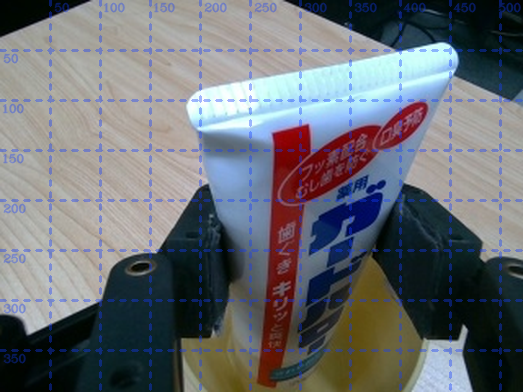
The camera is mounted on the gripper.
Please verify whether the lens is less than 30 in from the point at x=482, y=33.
No.
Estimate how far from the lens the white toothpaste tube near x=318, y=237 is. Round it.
3 in.
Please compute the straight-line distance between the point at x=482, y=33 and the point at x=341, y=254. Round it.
60 in.
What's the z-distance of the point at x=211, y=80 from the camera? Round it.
14 in.
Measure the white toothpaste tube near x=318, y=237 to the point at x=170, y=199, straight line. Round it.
8 in.
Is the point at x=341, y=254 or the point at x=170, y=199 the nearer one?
The point at x=341, y=254.
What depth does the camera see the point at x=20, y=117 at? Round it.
13 in.
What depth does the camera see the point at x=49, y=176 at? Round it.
11 in.
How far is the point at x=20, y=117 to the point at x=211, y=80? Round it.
7 in.
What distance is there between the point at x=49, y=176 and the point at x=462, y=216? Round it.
12 in.
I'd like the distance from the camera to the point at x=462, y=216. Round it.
10 in.
